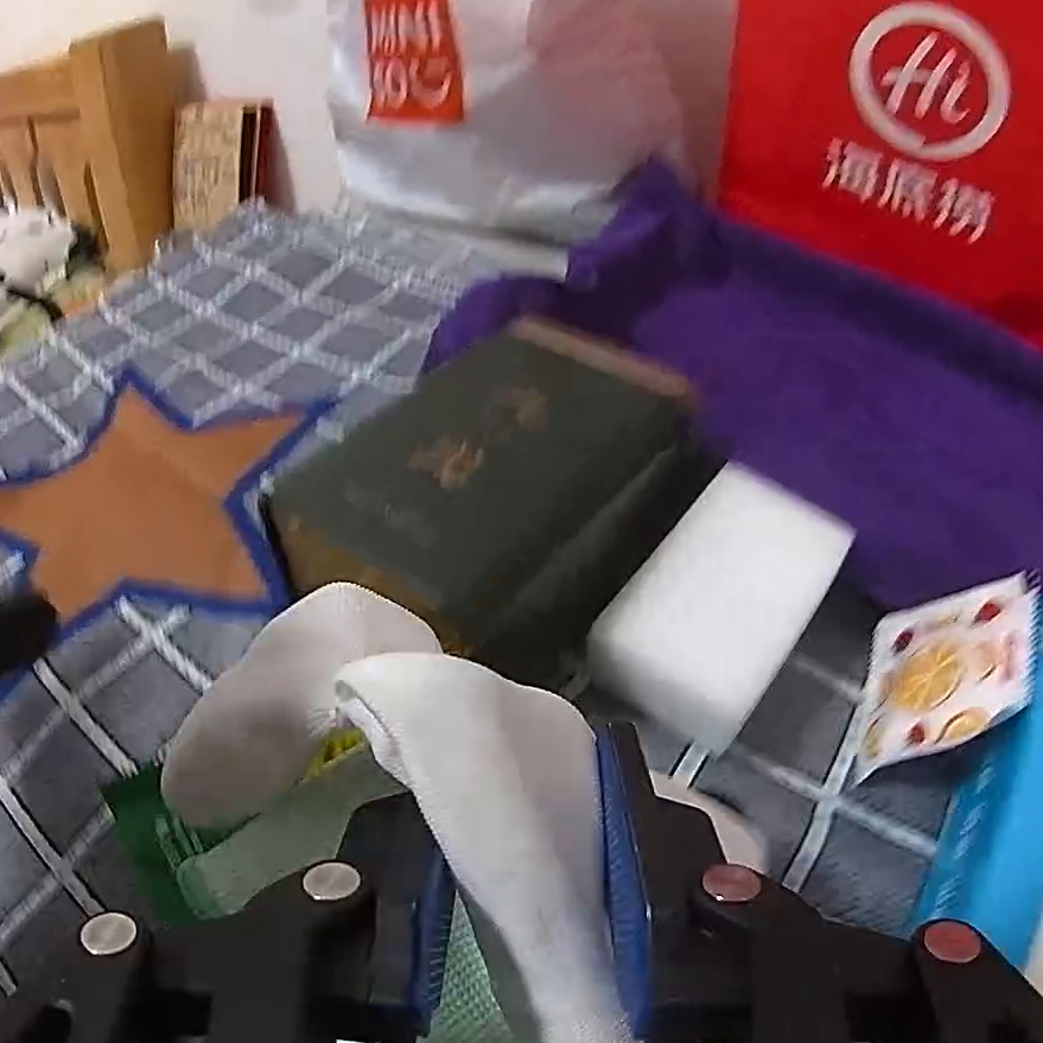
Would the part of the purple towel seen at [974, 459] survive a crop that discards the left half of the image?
yes

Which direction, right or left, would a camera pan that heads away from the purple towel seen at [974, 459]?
left

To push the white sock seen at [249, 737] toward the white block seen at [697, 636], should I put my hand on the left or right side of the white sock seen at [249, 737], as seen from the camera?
left

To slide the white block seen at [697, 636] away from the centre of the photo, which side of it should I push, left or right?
left

